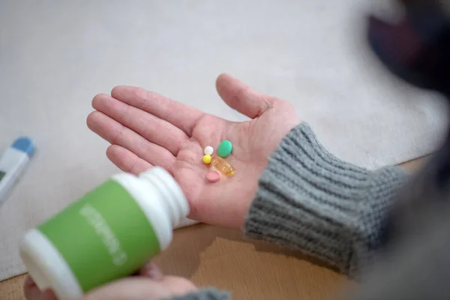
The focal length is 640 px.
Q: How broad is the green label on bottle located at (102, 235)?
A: 0.062 m
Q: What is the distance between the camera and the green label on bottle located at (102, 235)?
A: 0.412 m
